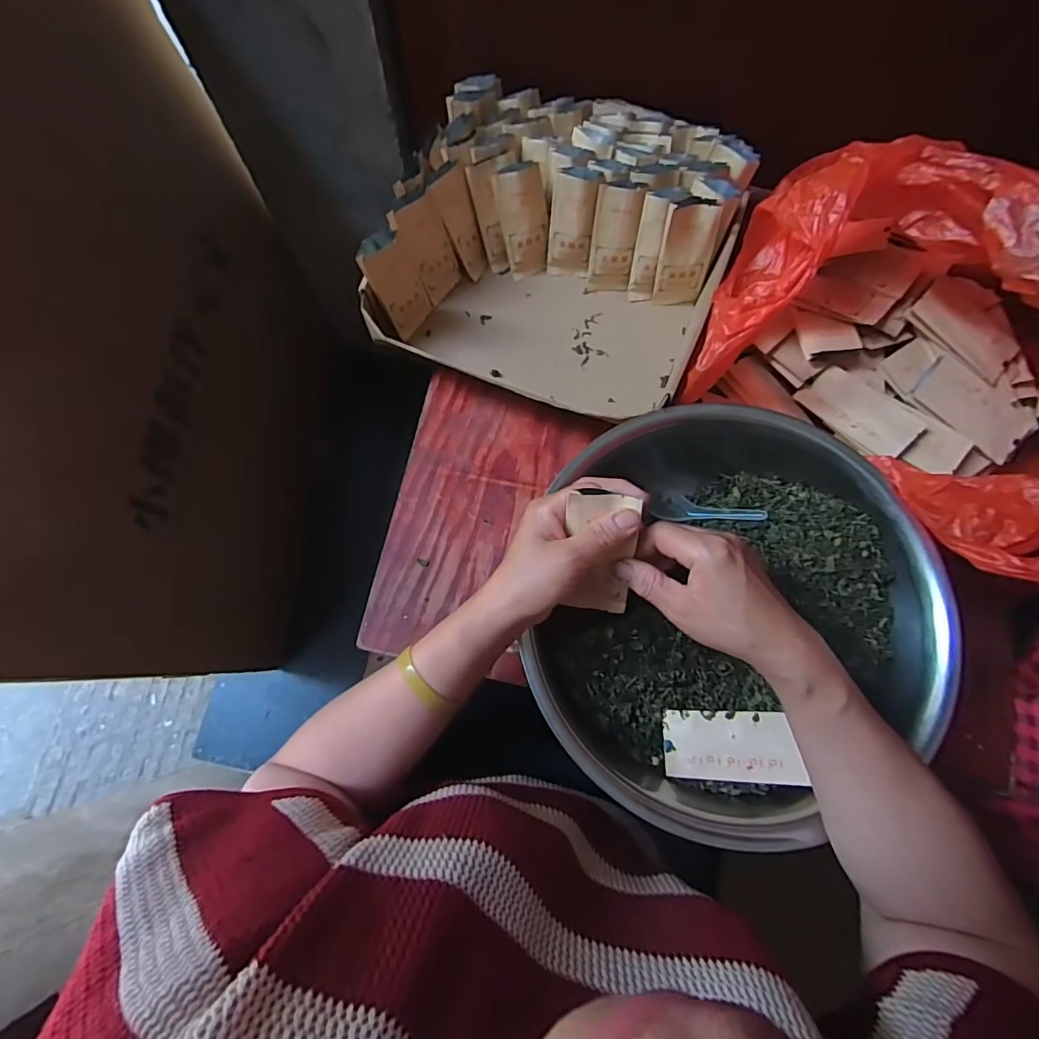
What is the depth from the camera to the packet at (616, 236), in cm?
55.7
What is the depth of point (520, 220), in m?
0.561
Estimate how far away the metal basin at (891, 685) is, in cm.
46.5
